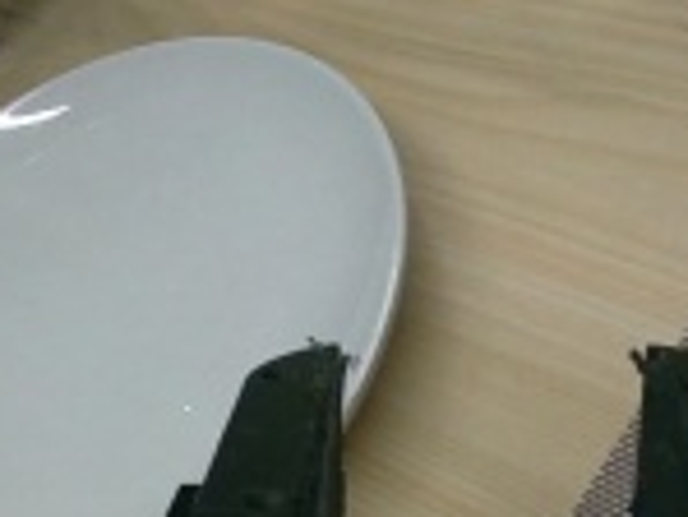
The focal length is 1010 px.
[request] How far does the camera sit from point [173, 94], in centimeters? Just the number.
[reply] 32.7
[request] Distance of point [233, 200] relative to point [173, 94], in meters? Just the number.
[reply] 0.049
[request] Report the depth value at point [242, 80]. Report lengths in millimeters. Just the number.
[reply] 313
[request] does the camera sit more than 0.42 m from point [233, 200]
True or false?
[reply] False.
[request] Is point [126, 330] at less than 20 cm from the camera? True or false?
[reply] False.
